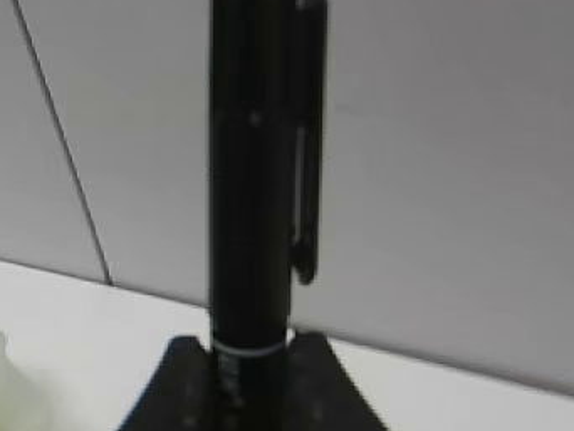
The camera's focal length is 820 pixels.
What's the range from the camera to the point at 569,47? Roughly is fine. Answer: It's 30 cm away.
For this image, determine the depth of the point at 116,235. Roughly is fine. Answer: Somewhere near 50 cm.
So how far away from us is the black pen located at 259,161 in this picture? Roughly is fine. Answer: About 9 cm from the camera.
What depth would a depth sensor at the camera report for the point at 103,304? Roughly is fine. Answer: That's 52 cm.
